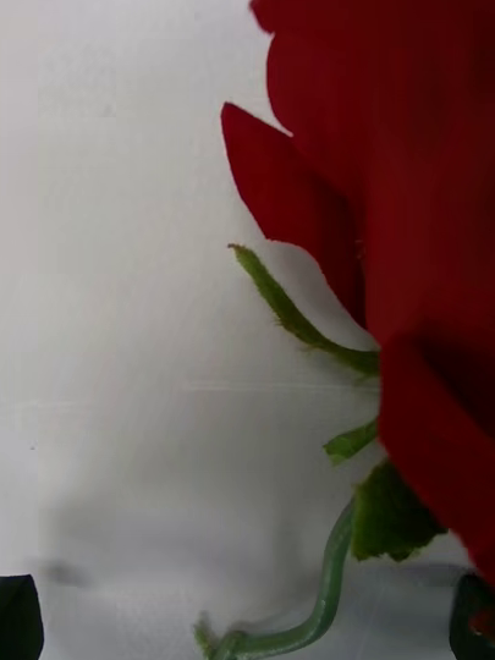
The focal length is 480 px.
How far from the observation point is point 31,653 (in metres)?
0.099

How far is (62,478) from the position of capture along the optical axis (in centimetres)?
10.4

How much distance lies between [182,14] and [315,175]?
0.036 meters

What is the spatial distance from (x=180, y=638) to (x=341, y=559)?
0.145ft

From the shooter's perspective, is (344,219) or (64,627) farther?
(64,627)

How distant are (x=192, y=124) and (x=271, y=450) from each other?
64 millimetres

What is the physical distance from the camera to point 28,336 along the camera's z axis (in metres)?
0.099

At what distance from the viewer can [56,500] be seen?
0.106 meters

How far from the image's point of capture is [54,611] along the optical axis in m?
0.112

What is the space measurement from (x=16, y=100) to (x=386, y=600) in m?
0.126

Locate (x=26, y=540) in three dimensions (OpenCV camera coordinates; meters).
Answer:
(-0.052, 0.049, 0.109)

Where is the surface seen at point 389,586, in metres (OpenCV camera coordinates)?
(0.031, 0.056, 0.100)

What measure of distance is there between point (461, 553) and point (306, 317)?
0.195 ft

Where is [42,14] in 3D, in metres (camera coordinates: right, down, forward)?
(-0.036, -0.056, 0.087)

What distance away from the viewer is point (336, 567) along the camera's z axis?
0.101m

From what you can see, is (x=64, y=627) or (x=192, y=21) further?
(x=64, y=627)

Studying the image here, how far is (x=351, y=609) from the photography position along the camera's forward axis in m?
0.103

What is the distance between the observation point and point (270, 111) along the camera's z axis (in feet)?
0.279

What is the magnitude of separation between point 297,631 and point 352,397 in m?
0.057

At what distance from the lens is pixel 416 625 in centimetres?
10.2
